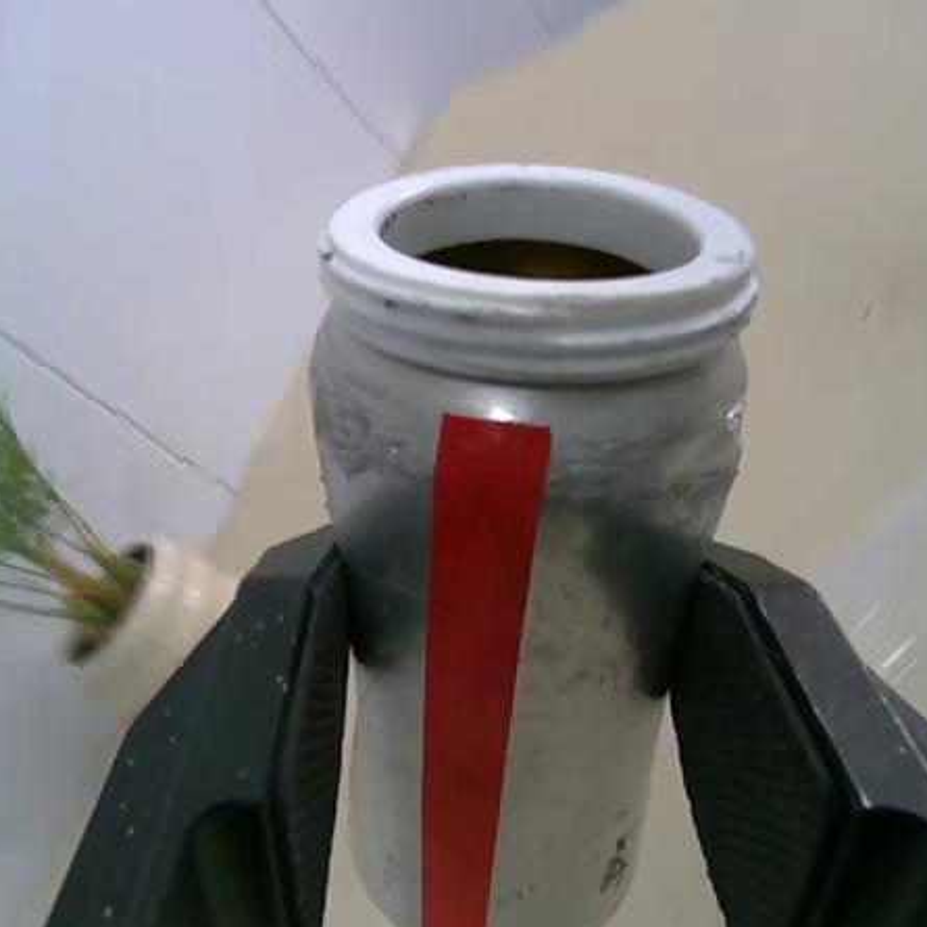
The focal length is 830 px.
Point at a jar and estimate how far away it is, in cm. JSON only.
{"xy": [530, 369], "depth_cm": 6.6}
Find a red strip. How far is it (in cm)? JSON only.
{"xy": [488, 488], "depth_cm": 6.9}
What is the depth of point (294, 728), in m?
0.06
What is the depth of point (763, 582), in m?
0.08
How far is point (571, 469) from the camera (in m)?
0.07
